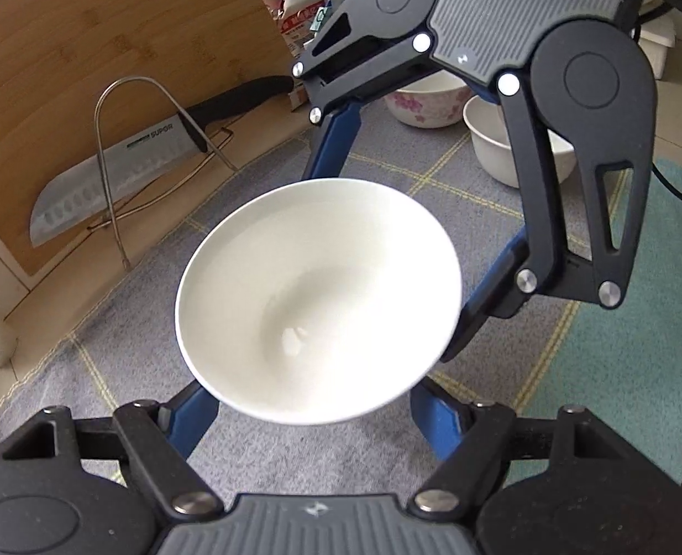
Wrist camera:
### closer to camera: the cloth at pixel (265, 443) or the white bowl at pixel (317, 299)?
white bowl

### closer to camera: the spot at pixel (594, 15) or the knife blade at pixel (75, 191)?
spot at pixel (594, 15)

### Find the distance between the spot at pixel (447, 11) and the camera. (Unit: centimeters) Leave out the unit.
12.3

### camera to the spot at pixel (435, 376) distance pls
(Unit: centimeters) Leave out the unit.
22.7

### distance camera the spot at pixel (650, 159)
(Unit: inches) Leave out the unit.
3.4

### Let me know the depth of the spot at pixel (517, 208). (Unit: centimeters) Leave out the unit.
30.2

